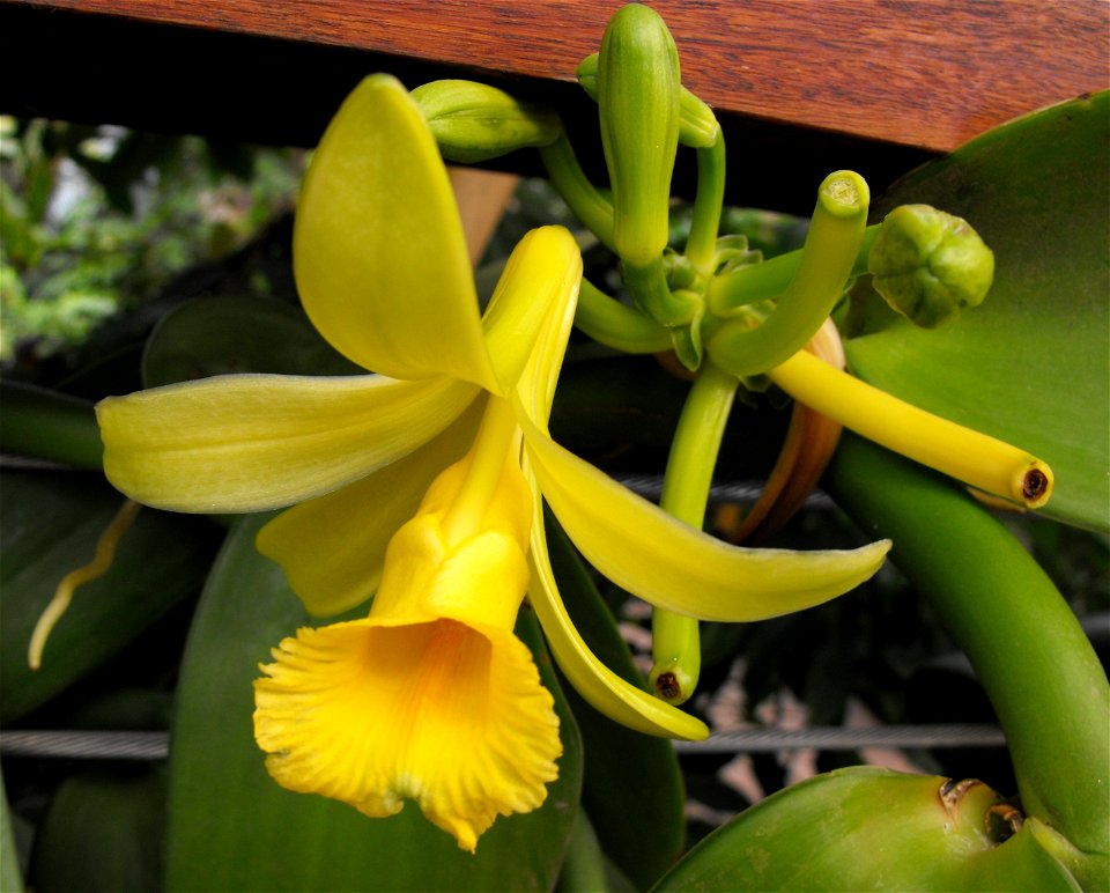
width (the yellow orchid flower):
4 inches
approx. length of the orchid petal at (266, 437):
2 inches
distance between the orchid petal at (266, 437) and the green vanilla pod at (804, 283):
3 inches
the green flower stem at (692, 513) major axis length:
2 inches
